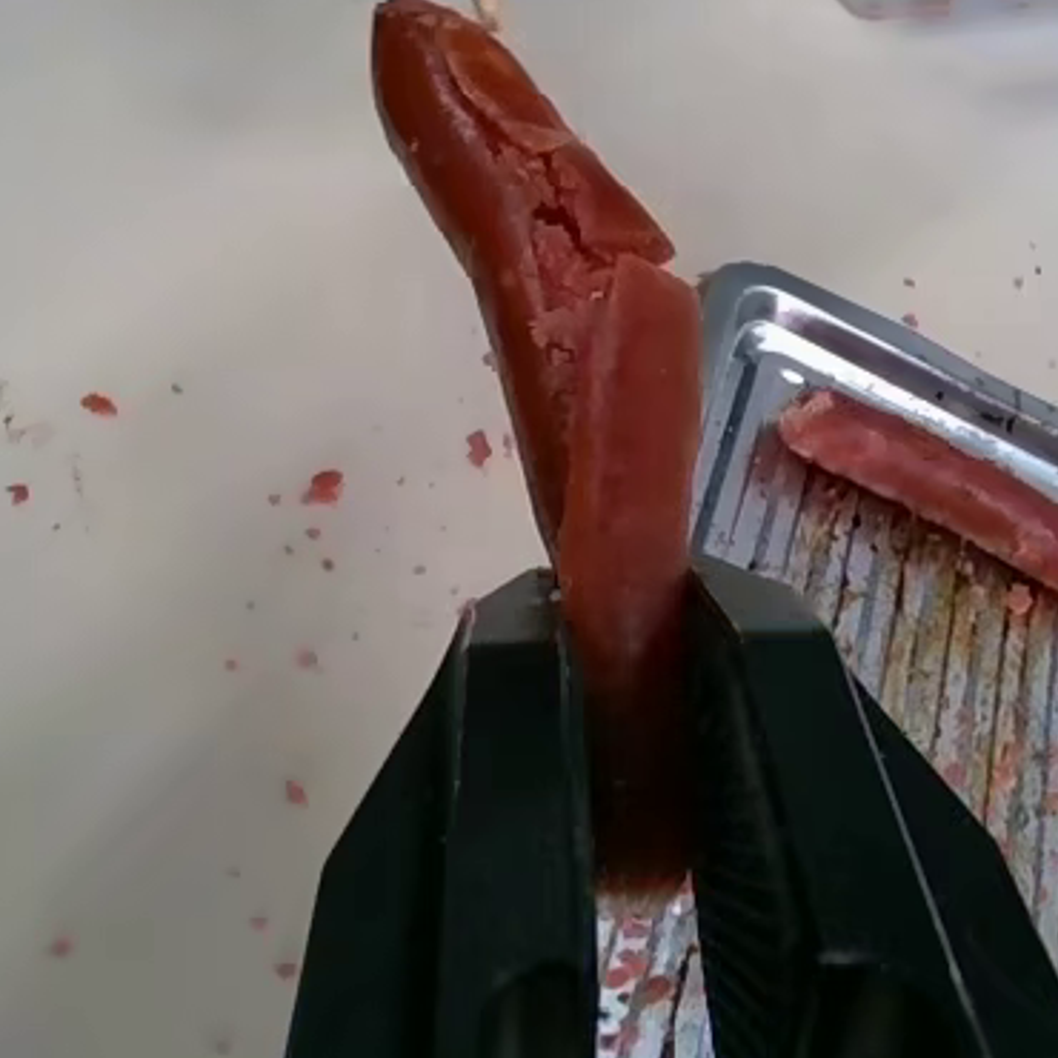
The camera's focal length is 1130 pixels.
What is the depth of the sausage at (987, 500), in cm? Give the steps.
Actual size ≈ 1.6 cm
Opposite edges: (966, 539), (1003, 471)
Size in the image = √((1003 - 966)² + (539 - 471)²) = 77 px
Distance = focal length × actual size / size in the image = 1130 × 1.6 / 77 = 23.5 cm
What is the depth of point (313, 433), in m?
0.20
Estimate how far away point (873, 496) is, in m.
0.23
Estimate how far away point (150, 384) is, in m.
0.20
